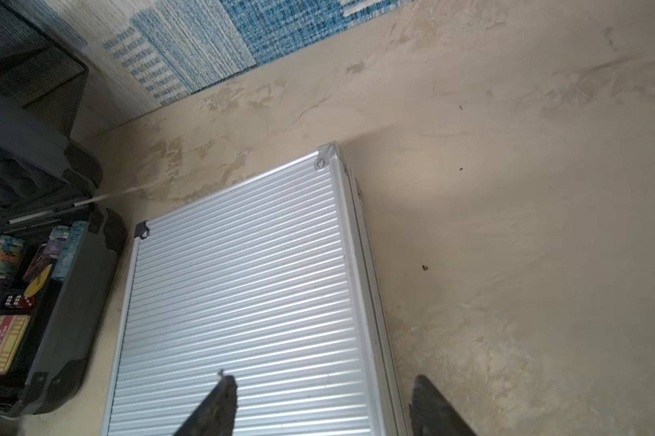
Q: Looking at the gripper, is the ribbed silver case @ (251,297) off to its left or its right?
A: left
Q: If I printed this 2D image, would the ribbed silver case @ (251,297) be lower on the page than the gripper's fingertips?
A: no
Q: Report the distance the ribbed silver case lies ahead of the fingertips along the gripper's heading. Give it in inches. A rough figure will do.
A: approx. 4 inches
